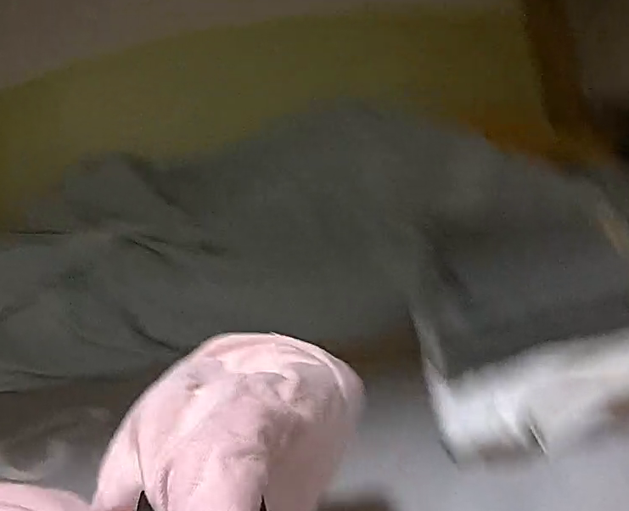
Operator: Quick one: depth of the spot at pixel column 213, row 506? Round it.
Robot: approx. 4 inches
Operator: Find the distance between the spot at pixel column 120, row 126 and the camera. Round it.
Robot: approx. 42 inches
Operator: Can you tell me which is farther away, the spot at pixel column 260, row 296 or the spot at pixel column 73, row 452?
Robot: the spot at pixel column 260, row 296
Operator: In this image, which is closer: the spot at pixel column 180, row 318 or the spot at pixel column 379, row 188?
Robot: the spot at pixel column 180, row 318
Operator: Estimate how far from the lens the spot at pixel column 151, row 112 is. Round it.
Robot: approx. 43 inches
